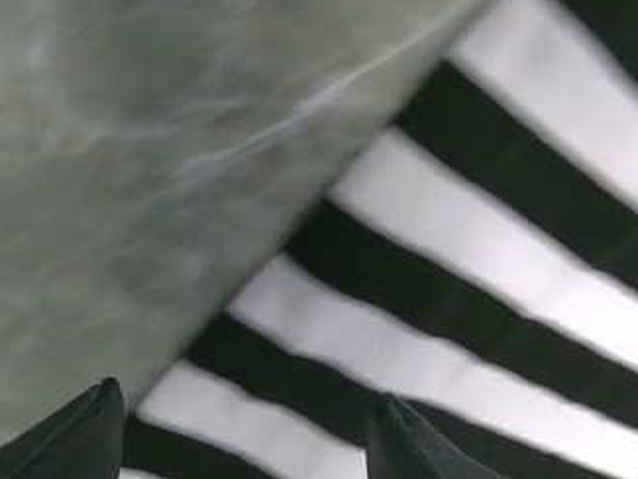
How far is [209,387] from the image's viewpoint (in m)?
0.201

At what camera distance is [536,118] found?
181 millimetres

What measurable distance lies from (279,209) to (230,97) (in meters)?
0.030

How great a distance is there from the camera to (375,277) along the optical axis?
0.195 metres

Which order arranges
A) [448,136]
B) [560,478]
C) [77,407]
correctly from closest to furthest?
1. [77,407]
2. [448,136]
3. [560,478]

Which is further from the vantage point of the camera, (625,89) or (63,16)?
(625,89)

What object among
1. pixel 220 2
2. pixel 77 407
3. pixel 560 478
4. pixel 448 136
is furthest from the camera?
pixel 560 478

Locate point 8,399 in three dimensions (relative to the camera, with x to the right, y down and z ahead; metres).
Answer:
(-0.078, 0.040, 0.187)

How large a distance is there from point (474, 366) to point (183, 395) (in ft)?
0.274

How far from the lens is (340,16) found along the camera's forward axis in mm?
157

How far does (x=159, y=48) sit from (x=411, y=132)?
58mm

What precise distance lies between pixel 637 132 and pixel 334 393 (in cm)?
10.2

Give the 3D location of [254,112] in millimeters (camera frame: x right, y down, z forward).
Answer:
(-14, -26, 163)

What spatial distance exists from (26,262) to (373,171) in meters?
0.081

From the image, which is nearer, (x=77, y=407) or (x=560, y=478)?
(x=77, y=407)

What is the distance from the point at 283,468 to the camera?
0.742 ft

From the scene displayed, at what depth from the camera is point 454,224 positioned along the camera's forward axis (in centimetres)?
19.2

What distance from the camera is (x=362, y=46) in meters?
0.161

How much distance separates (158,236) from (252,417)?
66 millimetres

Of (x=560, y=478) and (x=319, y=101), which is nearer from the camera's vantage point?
(x=319, y=101)

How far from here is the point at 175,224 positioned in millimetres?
172

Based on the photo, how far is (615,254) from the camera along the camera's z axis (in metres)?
0.211

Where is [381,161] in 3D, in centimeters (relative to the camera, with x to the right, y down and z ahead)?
(1.4, -1.7, 17.7)
